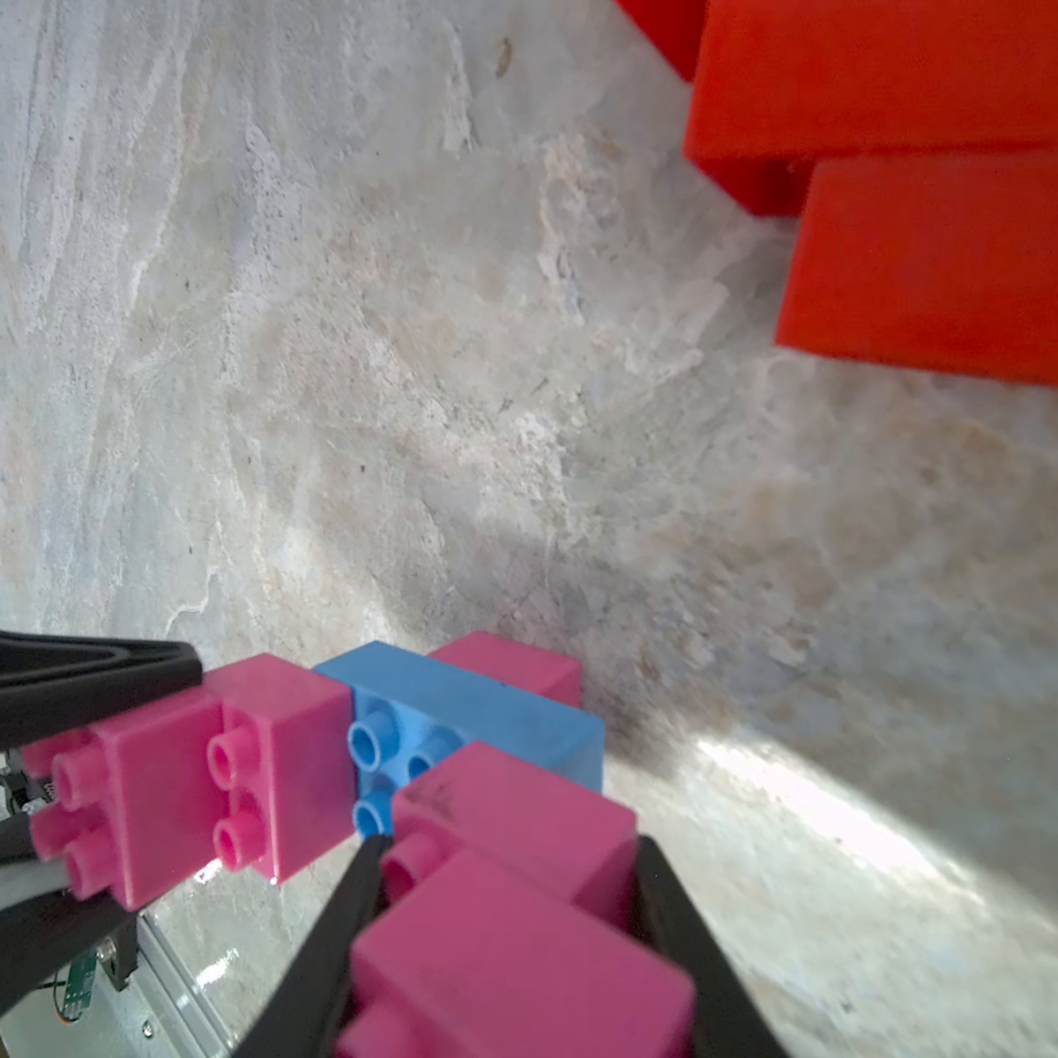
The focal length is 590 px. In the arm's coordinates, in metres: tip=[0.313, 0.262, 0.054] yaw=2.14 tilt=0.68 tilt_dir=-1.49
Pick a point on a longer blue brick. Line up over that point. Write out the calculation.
Longer blue brick: at (428, 707)
Going straight down, the gripper lands at: (639, 754)
Error right in the image ≈ -0.027 m
Error up in the image ≈ 0.015 m
Image right, in the arm's axes = (cos(yaw), sin(yaw)) = (cos(2.14), sin(2.14)) = (-0.539, 0.842)
Image up, in the arm's axes = (-sin(yaw), cos(yaw)) = (-0.842, -0.539)
Move = error right · image right + error up · image up = -0.027 · (-0.539, 0.842) + 0.015 · (-0.842, -0.539) = (0.002, -0.031) m
New position = tip + move = (0.313, 0.262) + (0.002, -0.031) = (0.315, 0.231) m
Distance to move = √(0.002² + (-0.031)²) = 0.031 m
Lined up before moving (within 0.02 m)? 0.031 ≥ 0.02, so no
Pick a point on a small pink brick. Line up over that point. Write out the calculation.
Small pink brick: at (546, 674)
Going straight down, the gripper lands at: (639, 754)
Error right in the image ≈ -0.017 m
Error up in the image ≈ 0.016 m
Image right, in the arm's axes = (cos(yaw), sin(yaw)) = (cos(2.14), sin(2.14)) = (-0.539, 0.842)
Image up, in the arm's axes = (-sin(yaw), cos(yaw)) = (-0.842, -0.539)
Move = error right · image right + error up · image up = -0.017 · (-0.539, 0.842) + 0.016 · (-0.842, -0.539) = (-0.004, -0.023) m
New position = tip + move = (0.313, 0.262) + (-0.004, -0.023) = (0.309, 0.239) m
Distance to move = √((-0.004)² + (-0.023)²) = 0.023 m
Lined up before moving (within 0.02 m)? 0.023 ≥ 0.02, so no
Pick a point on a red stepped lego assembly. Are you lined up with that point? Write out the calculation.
Red stepped lego assembly: at (993, 152)
Going straight down, the gripper lands at: (639, 754)
Error right in the image ≈ 0.050 m
Error up in the image ≈ 0.089 m
Image right, in the arm's axes = (cos(yaw), sin(yaw)) = (cos(2.14), sin(2.14)) = (-0.539, 0.842)
Image up, in the arm's axes = (-sin(yaw), cos(yaw)) = (-0.842, -0.539)
Move = error right · image right + error up · image up = 0.050 · (-0.539, 0.842) + 0.089 · (-0.842, -0.539) = (-0.102, -0.006) m
New position = tip + move = (0.313, 0.262) + (-0.102, -0.006) = (0.211, 0.256) m
Distance to move = √((-0.102)² + (-0.006)²) = 0.102 m
Lined up (within 0.02 m)? 0.102 ≥ 0.02, so no
